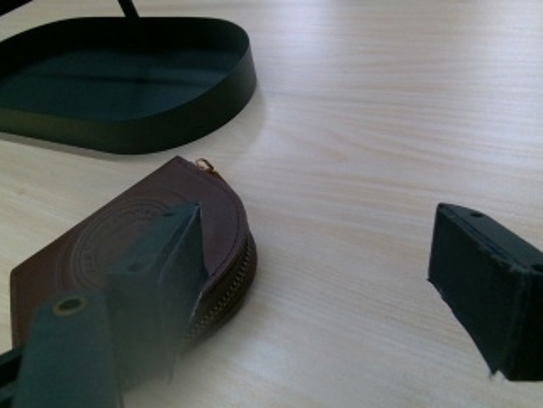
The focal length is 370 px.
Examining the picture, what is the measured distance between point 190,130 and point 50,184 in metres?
0.10

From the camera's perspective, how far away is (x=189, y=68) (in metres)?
0.34

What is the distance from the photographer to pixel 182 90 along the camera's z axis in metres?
0.31

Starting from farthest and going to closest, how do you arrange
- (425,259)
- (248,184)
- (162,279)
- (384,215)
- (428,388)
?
(248,184) → (384,215) → (425,259) → (428,388) → (162,279)

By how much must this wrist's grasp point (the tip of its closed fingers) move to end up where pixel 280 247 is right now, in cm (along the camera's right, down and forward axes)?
(-0.8, 1.6, 7.9)

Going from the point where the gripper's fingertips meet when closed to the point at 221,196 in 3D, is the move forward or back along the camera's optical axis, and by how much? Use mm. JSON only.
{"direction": "forward", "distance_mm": 62}

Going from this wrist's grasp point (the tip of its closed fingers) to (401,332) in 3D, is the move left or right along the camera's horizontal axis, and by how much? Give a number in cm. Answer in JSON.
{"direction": "right", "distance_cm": 4.1}

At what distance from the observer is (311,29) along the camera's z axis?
353mm

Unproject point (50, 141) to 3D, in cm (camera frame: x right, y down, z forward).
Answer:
(-17.5, -4.9, 29.6)

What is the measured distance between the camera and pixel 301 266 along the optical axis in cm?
18.1

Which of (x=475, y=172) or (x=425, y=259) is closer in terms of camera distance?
(x=425, y=259)

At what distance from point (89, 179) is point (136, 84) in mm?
120

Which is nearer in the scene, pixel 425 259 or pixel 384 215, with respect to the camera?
pixel 425 259

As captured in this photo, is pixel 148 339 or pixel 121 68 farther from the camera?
pixel 121 68

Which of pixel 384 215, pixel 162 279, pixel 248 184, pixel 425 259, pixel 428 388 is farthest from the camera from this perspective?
pixel 248 184

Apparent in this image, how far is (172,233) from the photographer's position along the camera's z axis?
8.5 cm

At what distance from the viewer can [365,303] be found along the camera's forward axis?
6.41 inches

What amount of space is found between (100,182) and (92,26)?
0.779 ft

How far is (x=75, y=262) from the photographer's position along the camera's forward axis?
0.544 ft

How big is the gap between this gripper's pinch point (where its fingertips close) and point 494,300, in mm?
53

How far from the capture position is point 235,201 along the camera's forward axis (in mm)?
170

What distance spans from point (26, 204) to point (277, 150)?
170mm

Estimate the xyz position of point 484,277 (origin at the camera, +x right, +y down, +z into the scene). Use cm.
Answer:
(4.5, 1.6, 7.6)

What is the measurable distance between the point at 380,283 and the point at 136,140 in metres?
0.18

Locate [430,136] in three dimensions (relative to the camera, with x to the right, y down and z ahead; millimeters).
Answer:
(99, -42, 225)

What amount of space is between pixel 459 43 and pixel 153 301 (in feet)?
1.04

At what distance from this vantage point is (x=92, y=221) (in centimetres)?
18.0
